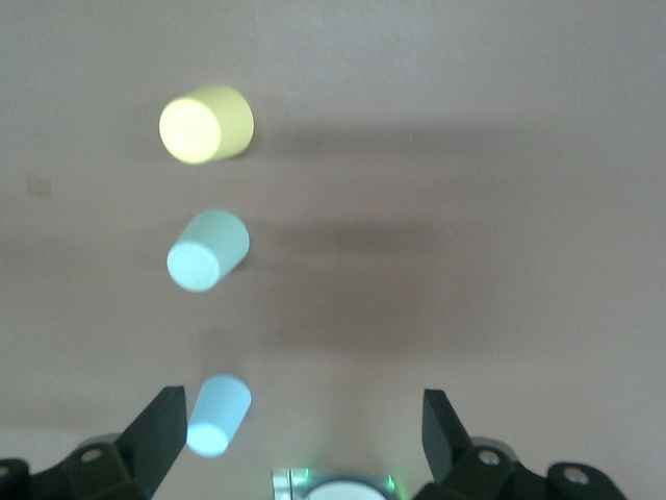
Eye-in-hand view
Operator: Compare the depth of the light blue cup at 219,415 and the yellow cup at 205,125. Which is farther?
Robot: The light blue cup, it's more distant.
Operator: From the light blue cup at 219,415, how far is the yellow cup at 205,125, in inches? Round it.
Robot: Best guess: 14 in.
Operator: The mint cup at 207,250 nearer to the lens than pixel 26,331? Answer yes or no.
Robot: yes
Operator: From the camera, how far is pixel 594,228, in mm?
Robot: It's 451 mm away.
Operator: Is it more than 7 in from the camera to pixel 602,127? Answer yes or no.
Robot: yes
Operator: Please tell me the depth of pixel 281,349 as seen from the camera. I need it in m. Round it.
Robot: Around 0.55 m.
